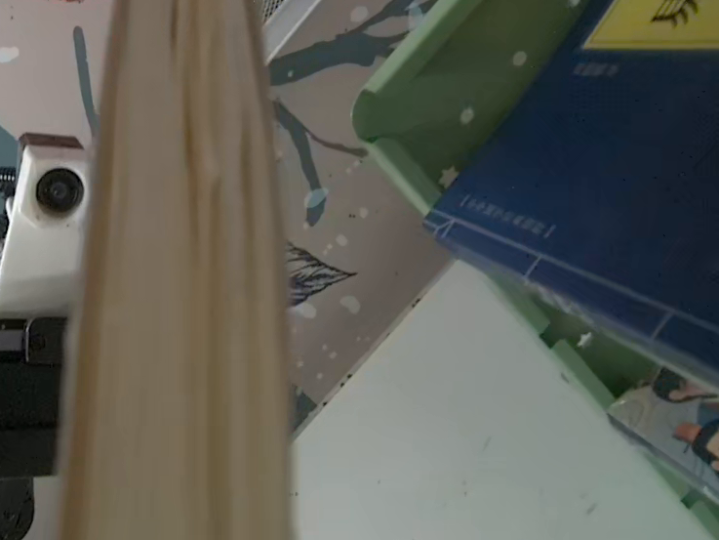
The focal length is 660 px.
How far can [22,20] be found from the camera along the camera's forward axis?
58.2cm

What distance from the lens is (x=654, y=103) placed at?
0.876 feet

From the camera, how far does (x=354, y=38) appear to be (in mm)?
747

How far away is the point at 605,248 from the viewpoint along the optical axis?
246 mm

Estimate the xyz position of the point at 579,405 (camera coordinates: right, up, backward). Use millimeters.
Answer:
(157, -99, -601)

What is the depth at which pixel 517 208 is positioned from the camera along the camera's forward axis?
28.2 centimetres

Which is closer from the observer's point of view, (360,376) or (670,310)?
(670,310)

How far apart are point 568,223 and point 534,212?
0.052 feet

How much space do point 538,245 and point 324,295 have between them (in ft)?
1.84

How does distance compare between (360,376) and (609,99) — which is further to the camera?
(360,376)

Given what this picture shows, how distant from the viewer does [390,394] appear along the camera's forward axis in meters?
0.72

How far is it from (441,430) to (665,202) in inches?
17.53

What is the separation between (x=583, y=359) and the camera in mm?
391

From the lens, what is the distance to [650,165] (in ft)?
0.83

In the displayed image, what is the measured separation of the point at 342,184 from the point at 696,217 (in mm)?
572

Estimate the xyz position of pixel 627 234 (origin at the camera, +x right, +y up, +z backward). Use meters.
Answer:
(0.076, 0.010, -0.243)

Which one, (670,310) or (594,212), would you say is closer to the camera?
(670,310)

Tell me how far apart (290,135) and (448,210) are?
0.46 metres

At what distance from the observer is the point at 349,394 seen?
760 mm

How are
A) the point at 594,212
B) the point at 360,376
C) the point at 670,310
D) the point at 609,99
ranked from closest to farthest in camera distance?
the point at 670,310
the point at 594,212
the point at 609,99
the point at 360,376

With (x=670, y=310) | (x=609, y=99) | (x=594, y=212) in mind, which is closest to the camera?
(x=670, y=310)

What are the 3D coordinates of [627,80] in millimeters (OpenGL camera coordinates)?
(87, 62, -280)

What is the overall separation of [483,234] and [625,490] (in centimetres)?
32.3
